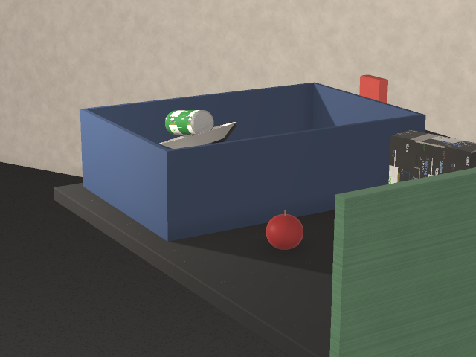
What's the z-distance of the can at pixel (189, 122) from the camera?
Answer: 2.10m
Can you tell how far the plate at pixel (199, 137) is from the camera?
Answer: 2.04m
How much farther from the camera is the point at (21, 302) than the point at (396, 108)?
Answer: 1.76m
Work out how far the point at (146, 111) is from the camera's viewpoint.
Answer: 2.23m
